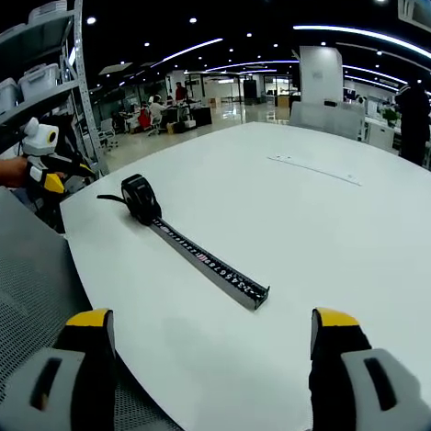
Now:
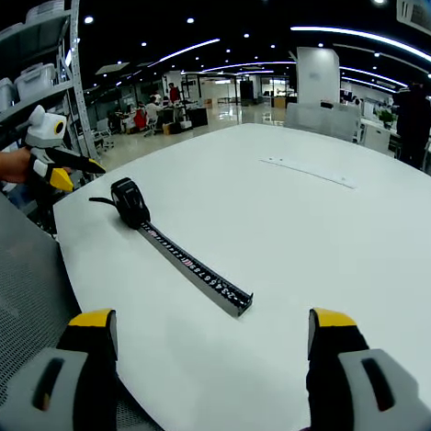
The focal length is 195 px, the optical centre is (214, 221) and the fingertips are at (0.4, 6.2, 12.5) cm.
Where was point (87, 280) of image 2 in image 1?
[97, 277]
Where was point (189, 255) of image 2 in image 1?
[203, 250]
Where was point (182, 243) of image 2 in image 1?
[195, 239]
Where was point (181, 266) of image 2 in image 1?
[196, 260]
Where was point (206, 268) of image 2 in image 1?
[221, 263]
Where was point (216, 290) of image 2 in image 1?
[232, 284]
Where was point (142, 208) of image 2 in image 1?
[154, 204]
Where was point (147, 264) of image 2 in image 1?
[159, 259]
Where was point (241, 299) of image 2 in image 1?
[258, 292]
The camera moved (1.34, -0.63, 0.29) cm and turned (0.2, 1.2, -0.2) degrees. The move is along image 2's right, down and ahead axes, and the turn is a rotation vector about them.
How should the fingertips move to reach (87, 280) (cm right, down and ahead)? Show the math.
In image 1: (97, 277)
Lens distortion: too large to triangulate
Depth by eye ≈ 25.1 cm
Right of the camera ≈ -20.0 cm
Down from the camera ≈ 9.4 cm
Offset = (right, down, depth) − fingertips = (-20.0, 9.4, 25.1) − (0.4, 6.2, 12.5) = (-20.4, 3.2, 12.6) cm
Would closing now pinch that exact spot? no
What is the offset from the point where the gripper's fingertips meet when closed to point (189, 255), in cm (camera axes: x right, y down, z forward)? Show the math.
In image 1: (203, 250)
Lens distortion: small
Corrected for the turn = (203, 250) rotated by (-0.2, -1.2, 0.2) degrees = (199, 251)
Parallax in x = 199 − 189 = 10 px
Pixels from centre = 199 − 214 = -15 px
Depth = (focal length × move right − pixels from centre × move ahead) ÷ parallax = (195 × 1.34 − (-15) × 0.29) ÷ 10 = (261.3 − (-4.35)) ÷ 10 = 265.65 ÷ 10 = 26.6 cm
Right of the camera = (x − centre x) × depth ÷ focal length = (189 − 214) × 26.6 ÷ 195 = -3.4 cm
Down from the camera = (y − centre y) × depth ÷ focal length = (255 − 221) × 26.6 ÷ 195 = 4.6 cm
Offset = (right, down, depth) − fingertips = (-3.4, 4.6, 26.6) − (0.4, 6.2, 12.5) = (-3.8, -1.6, 14.1) cm
Would closing now pinch that exact spot? no
